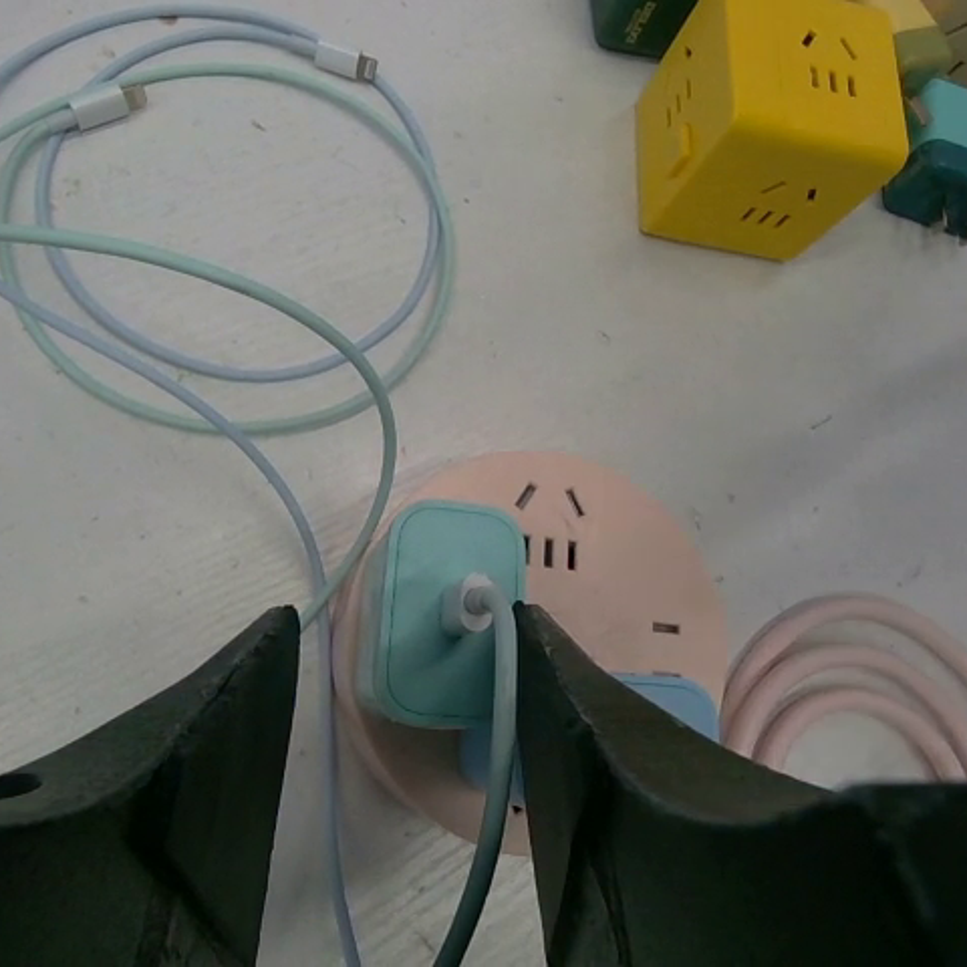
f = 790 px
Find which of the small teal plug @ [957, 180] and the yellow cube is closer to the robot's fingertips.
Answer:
The yellow cube.
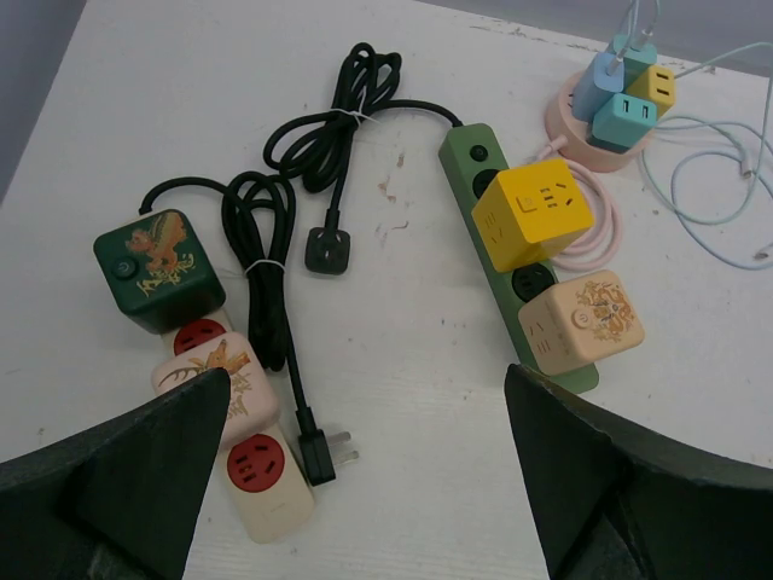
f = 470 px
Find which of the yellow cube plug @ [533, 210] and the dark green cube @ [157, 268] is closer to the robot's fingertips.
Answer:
The dark green cube.
